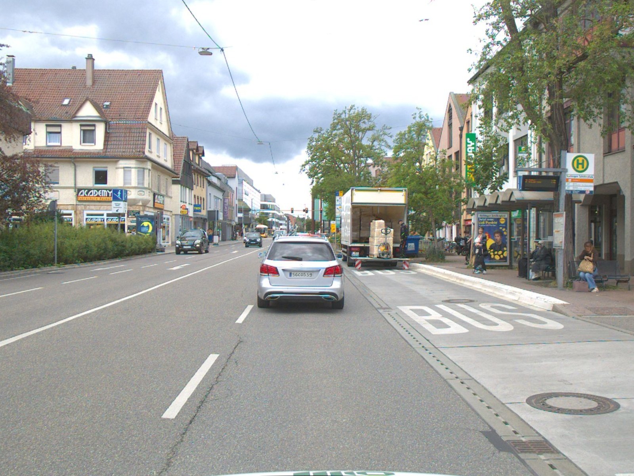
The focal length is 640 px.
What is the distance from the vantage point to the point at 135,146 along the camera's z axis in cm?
5219

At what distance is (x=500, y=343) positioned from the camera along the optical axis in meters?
9.12

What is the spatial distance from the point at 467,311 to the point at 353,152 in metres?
68.1

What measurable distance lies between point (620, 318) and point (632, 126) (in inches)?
310

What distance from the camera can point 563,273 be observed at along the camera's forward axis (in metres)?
17.7

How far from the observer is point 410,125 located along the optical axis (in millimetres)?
34840

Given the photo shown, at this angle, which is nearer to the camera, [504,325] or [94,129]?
[504,325]

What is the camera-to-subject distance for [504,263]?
2551cm

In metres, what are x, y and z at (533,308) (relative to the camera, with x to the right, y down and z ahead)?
(4.42, 1.36, 13.12)

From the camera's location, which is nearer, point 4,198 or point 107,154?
point 4,198

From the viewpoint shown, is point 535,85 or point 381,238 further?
point 381,238

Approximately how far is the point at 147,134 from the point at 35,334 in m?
45.7

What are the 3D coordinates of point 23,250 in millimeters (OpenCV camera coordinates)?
(-11866, 477, 25801)

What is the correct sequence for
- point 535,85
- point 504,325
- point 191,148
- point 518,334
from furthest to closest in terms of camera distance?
point 191,148
point 535,85
point 504,325
point 518,334

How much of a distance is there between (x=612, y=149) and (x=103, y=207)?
133 feet

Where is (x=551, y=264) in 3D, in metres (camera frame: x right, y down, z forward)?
(7.13, 0.76, 19.50)

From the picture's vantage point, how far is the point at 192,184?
7527 cm

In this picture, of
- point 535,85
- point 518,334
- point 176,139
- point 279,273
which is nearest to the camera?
point 518,334

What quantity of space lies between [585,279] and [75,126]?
45328mm

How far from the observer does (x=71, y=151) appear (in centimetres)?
5184

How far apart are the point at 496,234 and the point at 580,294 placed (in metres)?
10.8

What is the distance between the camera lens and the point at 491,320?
11.3 metres

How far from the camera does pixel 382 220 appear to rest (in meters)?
33.7
